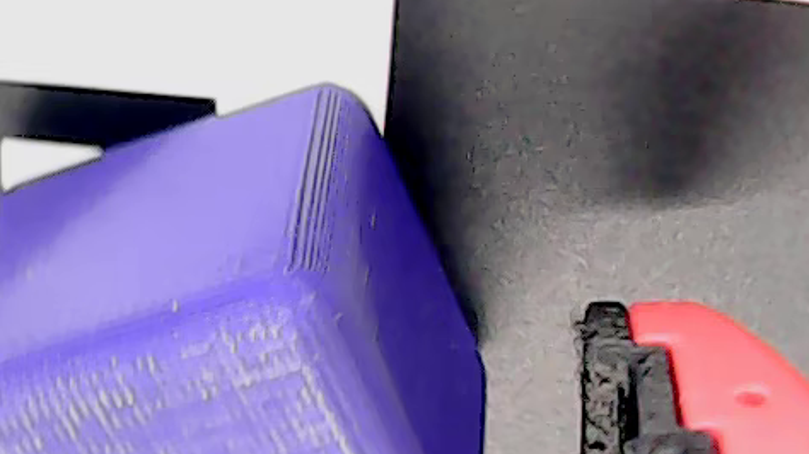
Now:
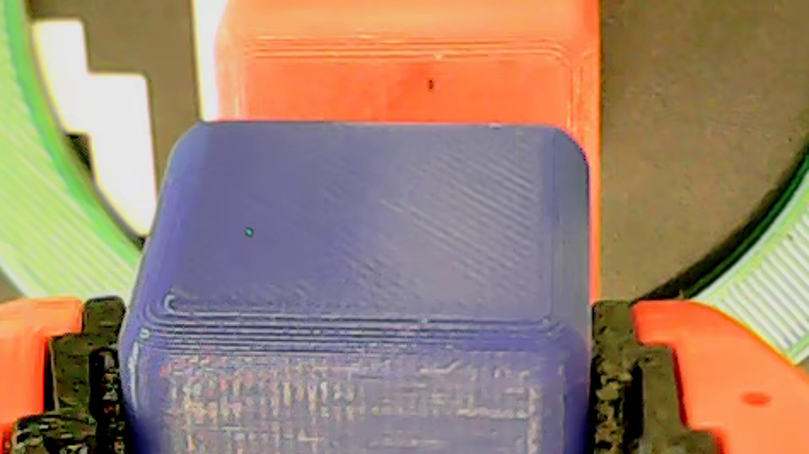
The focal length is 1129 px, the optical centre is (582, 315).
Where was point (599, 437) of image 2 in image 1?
moved
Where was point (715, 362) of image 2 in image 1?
moved
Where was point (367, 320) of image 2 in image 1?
moved
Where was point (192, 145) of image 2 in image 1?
out of view
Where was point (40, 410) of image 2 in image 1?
out of view
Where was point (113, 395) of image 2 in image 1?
out of view
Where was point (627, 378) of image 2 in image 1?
moved
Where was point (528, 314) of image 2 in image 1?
moved
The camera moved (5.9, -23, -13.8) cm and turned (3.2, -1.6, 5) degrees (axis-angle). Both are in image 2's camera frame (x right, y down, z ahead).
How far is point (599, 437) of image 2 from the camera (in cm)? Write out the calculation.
Match in image 1: it moved, so can't triangulate
Depth ≈ 11.8 cm
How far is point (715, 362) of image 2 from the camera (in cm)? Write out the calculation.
Match in image 1: it moved, so can't triangulate
Depth ≈ 12.0 cm
